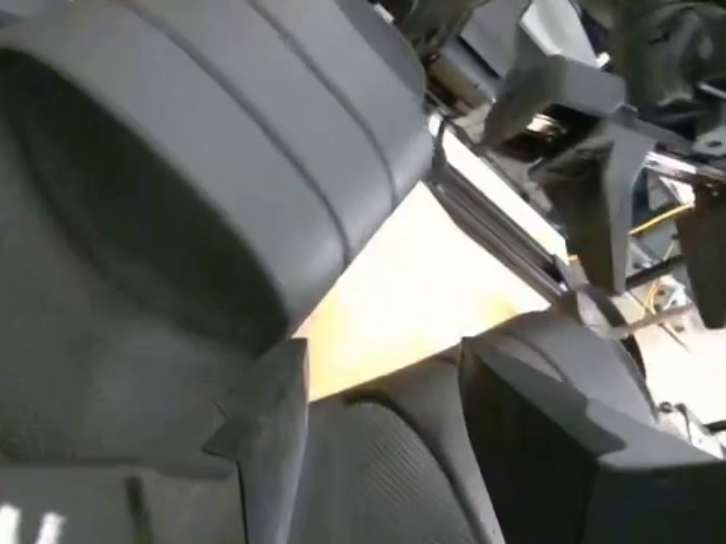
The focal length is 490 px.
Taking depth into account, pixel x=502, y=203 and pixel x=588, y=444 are 671 mm apart.
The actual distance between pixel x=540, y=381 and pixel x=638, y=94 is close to 221 mm.
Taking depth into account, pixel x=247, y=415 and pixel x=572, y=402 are 48 mm apart.
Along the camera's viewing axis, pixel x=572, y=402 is 75 mm out.
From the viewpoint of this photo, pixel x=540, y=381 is 83 mm away.
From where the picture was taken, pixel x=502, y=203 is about 701 mm away.
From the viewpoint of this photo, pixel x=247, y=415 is 67 mm away.
